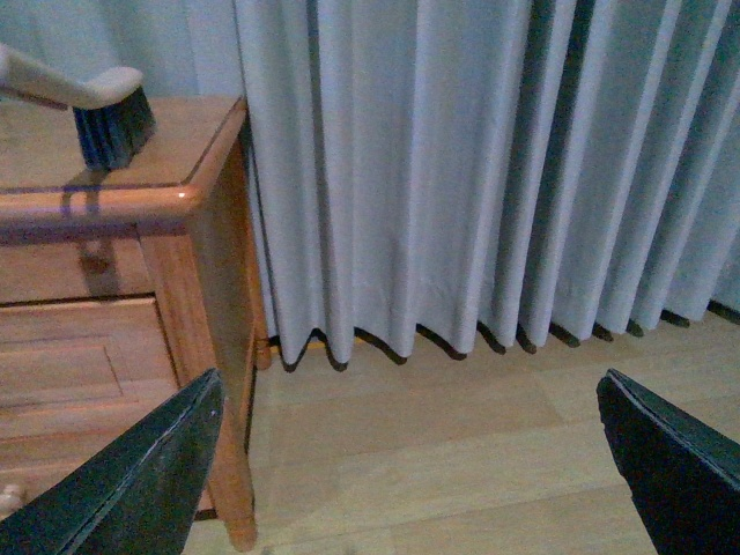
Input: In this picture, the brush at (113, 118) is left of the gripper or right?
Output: left
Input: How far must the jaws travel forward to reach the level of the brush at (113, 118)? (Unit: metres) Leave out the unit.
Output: 0.347
